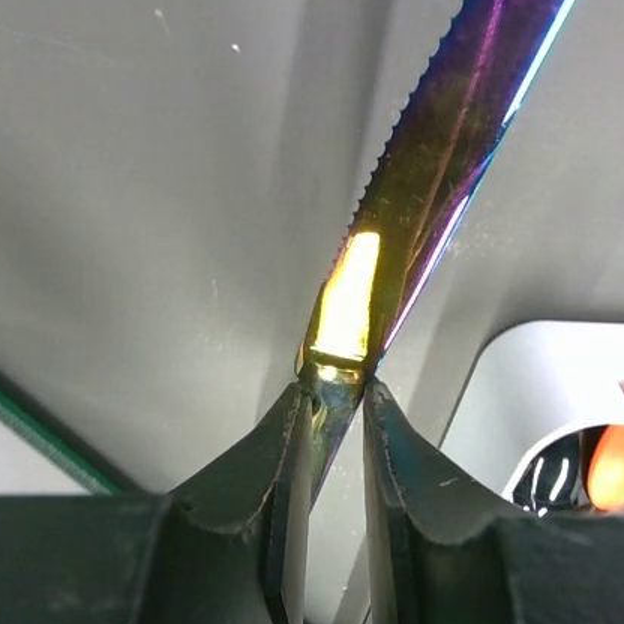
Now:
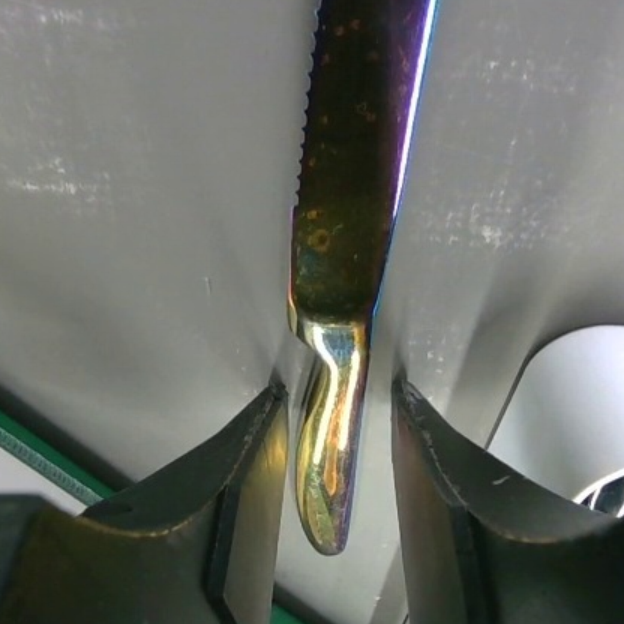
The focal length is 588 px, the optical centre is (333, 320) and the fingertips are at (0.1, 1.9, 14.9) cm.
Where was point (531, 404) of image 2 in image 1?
[486, 386]
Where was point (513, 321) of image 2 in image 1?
[470, 317]
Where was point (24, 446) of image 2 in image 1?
[39, 439]
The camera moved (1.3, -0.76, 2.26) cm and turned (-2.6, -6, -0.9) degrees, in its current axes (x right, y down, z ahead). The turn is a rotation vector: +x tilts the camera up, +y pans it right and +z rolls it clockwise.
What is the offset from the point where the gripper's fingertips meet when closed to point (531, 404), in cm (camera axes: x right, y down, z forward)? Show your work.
In image 1: (486, 386)
Lens distortion: small
Without the rotation = (486, 386) rotated by (2.6, 6, 0.9) degrees = (552, 364)
Disparity in y = 364 - 404 = -40 px
Pixels from centre = 364 - 320 = 44 px
Depth = (focal length * move down - pixels from centre * move ahead) / disparity = (588 * (-0.76) - 44 * 2.26) / (-40) = (-446.88 - 99.44) / (-40) = -546.32 / (-40) = 13.7 cm
Right of the camera = (x - centre x) * depth / focal length = (531 - 333) * 13.7 / 588 = 4.6 cm
Down from the camera = (y - centre y) * depth / focal length = (404 - 320) * 13.7 / 588 = 2.0 cm
Offset = (right, down, depth) - fingertips = (4.6, 2.0, 13.7) - (0.1, 1.9, 14.9) = (4.5, 0.1, -1.2) cm
Between the fingers? maybe
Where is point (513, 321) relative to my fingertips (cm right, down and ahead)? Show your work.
In image 1: (470, 317)
Lens distortion: small
Without the rotation = (470, 317) rotated by (2.6, 6, 0.9) degrees = (537, 292)
Disparity in y = 292 - 321 = -29 px
Pixels from centre = 292 - 320 = -28 px
Depth = (focal length * move down - pixels from centre * move ahead) / disparity = (588 * (-0.76) - (-28) * 2.26) / (-29) = (-446.88 - (-63.28)) / (-29) = -383.6 / (-29) = 13.2 cm
Right of the camera = (x - centre x) * depth / focal length = (513 - 333) * 13.2 / 588 = 4.0 cm
Down from the camera = (y - centre y) * depth / focal length = (321 - 320) * 13.2 / 588 = 0.0 cm
Offset = (right, down, depth) - fingertips = (4.0, 0.0, 13.2) - (0.1, 1.9, 14.9) = (3.9, -1.9, -1.7) cm
Between the fingers? no
